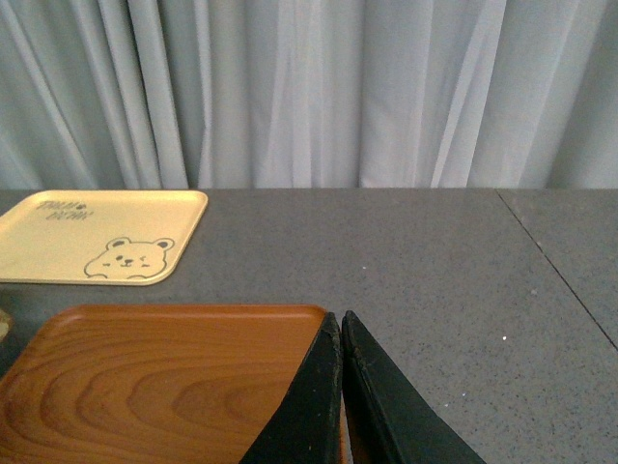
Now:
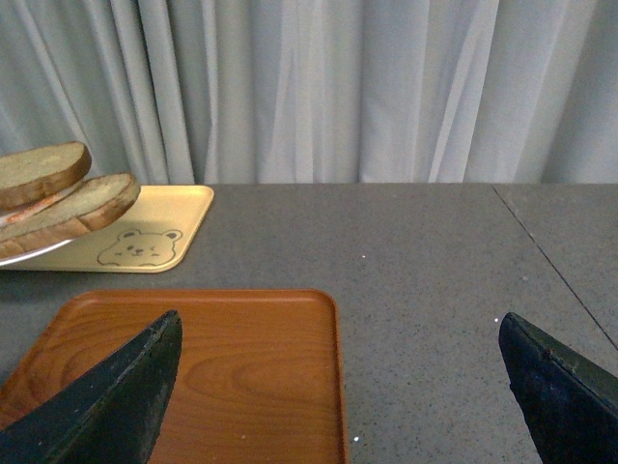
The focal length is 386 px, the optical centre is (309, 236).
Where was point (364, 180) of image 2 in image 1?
[364, 185]
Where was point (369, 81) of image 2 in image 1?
[369, 83]
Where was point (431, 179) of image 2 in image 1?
[433, 184]
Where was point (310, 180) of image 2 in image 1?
[308, 185]
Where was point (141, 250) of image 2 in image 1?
[130, 261]
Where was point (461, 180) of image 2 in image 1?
[464, 185]
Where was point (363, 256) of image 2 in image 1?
[363, 267]
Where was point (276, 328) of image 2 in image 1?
[271, 347]
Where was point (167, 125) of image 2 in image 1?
[159, 127]
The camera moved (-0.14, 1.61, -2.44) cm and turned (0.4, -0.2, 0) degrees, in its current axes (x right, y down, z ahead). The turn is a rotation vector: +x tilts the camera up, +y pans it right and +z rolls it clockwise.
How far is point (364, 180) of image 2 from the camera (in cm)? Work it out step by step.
In image 1: (364, 185)
Lens distortion: small
With the camera's turn undone = (364, 185) rotated by (-0.4, 0.2, 0) degrees = (365, 188)
Parallax in y = 188 - 180 = 8 px, too small to triangulate
Estimated depth ≈ 68.9 cm
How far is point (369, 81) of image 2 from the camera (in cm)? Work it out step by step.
In image 1: (369, 83)
Lens distortion: small
With the camera's turn undone = (369, 83) rotated by (-0.4, 0.2, 0) degrees = (370, 86)
Parallax in y = 86 - 81 = 5 px, too small to triangulate
Estimated depth ≈ 58.7 cm
